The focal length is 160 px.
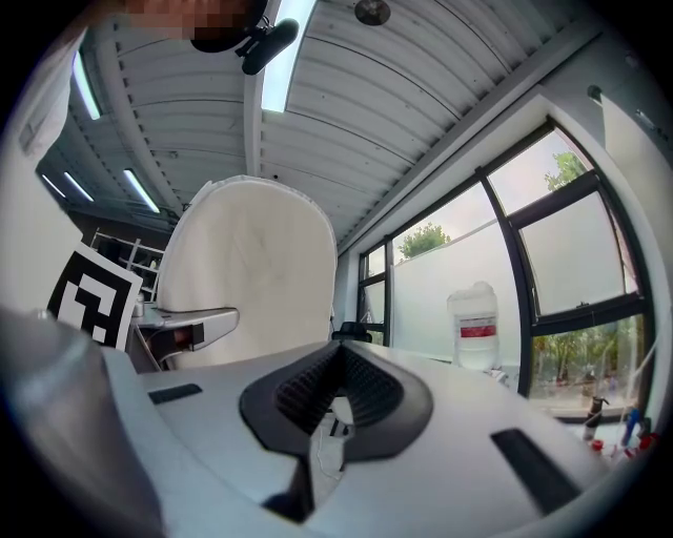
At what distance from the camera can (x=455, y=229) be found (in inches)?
59.59

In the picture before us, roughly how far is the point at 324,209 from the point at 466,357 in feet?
8.704

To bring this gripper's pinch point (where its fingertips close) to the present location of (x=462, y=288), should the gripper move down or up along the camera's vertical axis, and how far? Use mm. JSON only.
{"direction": "down", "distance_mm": 211}

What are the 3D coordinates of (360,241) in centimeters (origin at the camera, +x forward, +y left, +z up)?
(307.5, -36.7, 41.3)

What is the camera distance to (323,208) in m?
2.624

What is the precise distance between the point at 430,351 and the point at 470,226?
1.422 m

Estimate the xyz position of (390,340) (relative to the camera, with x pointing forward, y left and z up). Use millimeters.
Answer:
(2087, -709, -1143)

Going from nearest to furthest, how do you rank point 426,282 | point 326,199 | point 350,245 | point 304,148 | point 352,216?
point 304,148 → point 426,282 → point 326,199 → point 352,216 → point 350,245

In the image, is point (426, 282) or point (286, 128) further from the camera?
point (426, 282)

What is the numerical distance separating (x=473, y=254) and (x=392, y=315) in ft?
4.558

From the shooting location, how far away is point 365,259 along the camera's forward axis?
3.509 m

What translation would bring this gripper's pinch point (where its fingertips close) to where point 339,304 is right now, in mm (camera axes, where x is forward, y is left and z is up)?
(3319, 46, -883)

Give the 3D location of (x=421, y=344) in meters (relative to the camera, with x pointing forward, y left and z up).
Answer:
(1.650, -0.953, -0.985)

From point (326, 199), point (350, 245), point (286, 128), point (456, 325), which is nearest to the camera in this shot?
point (456, 325)

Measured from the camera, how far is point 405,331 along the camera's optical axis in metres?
1.947

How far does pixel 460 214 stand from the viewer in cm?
147.3

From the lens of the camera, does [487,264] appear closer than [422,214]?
Yes

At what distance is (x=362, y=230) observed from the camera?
2.841 m

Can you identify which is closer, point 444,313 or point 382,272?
point 444,313

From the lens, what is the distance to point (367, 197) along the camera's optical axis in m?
2.288

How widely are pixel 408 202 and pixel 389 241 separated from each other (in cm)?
89.6

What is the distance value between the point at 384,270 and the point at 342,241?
57.14 inches

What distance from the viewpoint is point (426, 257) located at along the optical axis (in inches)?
73.55

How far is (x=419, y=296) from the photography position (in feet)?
6.106

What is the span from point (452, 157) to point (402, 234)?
137.6 centimetres

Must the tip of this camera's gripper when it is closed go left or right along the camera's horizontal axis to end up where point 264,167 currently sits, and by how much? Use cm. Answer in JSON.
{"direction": "left", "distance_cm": 102.8}

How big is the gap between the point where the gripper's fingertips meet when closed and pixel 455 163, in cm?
188.0
